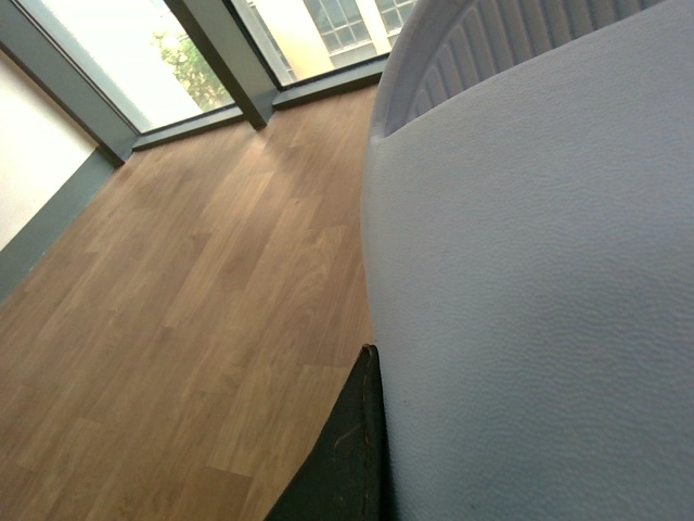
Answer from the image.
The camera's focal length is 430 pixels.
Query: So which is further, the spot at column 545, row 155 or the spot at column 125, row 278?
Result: spot at column 125, row 278
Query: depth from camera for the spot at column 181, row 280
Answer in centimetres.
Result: 119.0
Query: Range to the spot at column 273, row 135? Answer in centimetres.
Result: 148.7
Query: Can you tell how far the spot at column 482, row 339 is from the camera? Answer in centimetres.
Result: 6.7
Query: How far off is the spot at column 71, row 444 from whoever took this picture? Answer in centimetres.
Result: 99.3
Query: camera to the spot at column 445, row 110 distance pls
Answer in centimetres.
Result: 8.2
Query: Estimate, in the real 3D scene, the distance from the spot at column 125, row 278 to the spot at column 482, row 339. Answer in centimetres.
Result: 147.5
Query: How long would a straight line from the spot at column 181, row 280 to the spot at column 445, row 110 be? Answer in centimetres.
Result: 120.7
